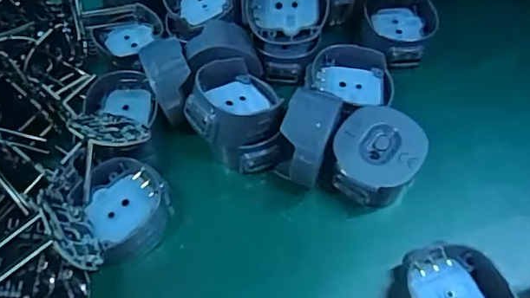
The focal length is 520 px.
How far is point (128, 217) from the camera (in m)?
0.148
